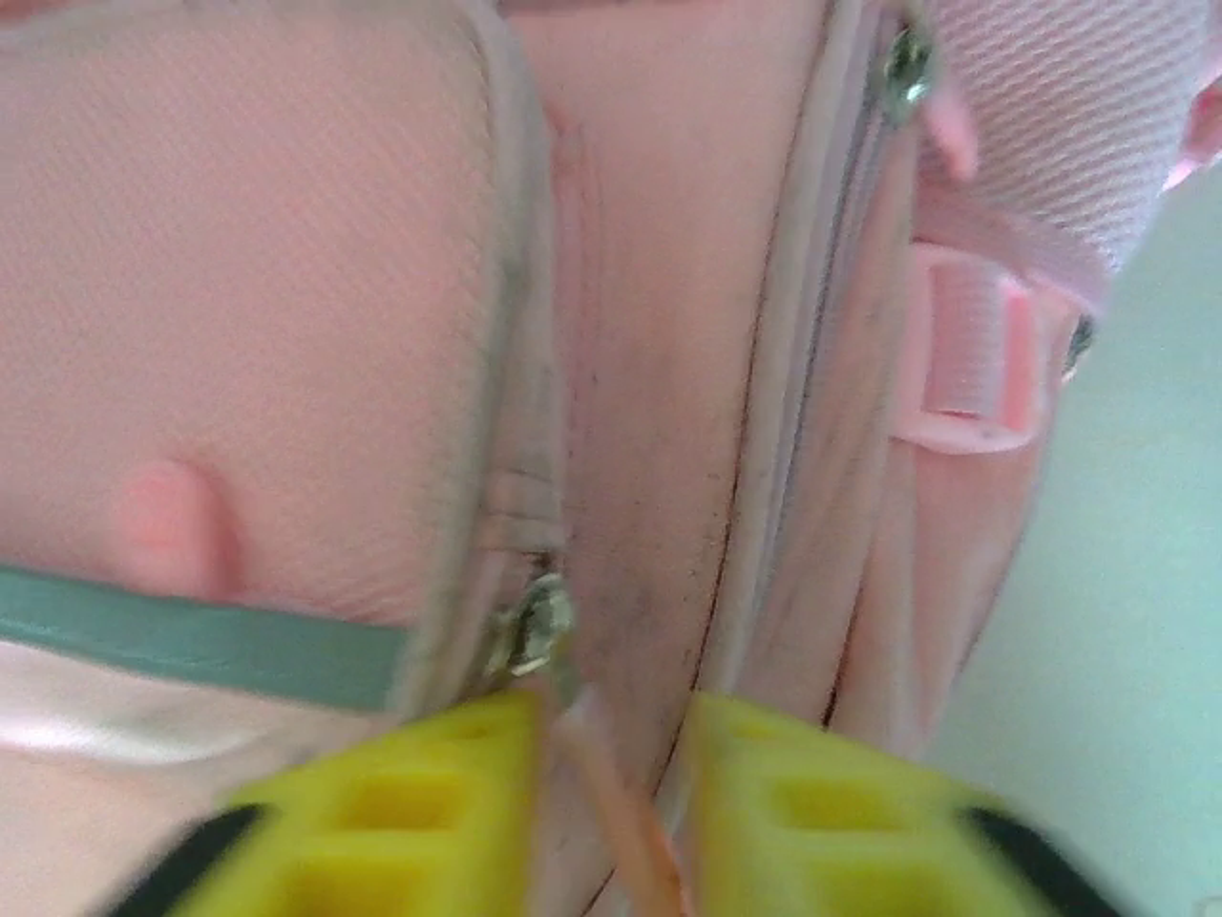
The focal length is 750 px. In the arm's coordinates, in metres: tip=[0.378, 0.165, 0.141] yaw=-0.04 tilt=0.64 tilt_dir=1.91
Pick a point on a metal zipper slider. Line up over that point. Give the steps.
Metal zipper slider: at (537, 627)
Spot straight below the gripper: (637, 709)
Error right in the picture ≈ -0.009 m
Error up in the picture ≈ 0.013 m
Picture right, in the arm's axes = (cos(yaw), sin(yaw)) = (cos(-0.04), sin(-0.04)) = (0.999, -0.040)
Picture up, in the arm's axes = (-sin(yaw), cos(yaw)) = (0.040, 0.999)
Move = error right * picture right + error up * picture up = -0.009 * (0.999, -0.040) + 0.013 * (0.040, 0.999) = (-0.008, 0.013) m
New position = tip + move = (0.378, 0.165) + (-0.008, 0.013) = (0.370, 0.178) m
Length of the move = sqrt((-0.008)^2 + 0.013^2) = 0.015 m
Lined up already (within 0.02 m)? 0.015 < 0.02, so yes
